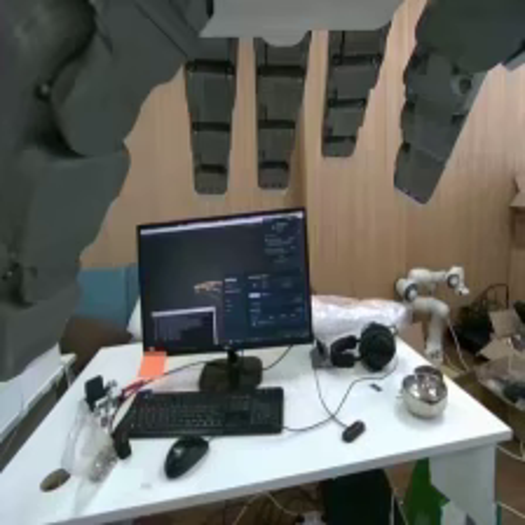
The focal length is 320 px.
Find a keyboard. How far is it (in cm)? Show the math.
Location: (256, 413)
Edges: (125, 415), (282, 412)
Span in pixels = √((282 − 125)² + (415 − 412)²) = 157 px
Real span ≈ 43.8 cm
Distance from the camera = focal length × real span ÷ span in pixels = 320 × 43.8 ÷ 157 = 89.3 cm
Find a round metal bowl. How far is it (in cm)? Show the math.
Location: (425, 397)
Edges: (404, 397), (446, 397)
Span in pixels = 446 − 404 = 42 px
Real span ≈ 10.3 cm
Distance from the camera = focal length × real span ÷ span in pixels = 320 × 10.3 ÷ 42 = 78.5 cm
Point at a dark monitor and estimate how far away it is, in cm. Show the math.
Location: (233, 282)
Edges: (141, 298), (307, 288)
Span in pixels = √((307 − 141)² + (298 − 288)²) = 166 px
Real span ≈ 53.1 cm
Distance from the camera = focal length × real span ÷ span in pixels = 320 × 53.1 ÷ 166 = 102.4 cm
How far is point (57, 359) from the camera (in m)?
1.24
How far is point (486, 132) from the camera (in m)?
2.91
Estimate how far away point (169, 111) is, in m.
2.60
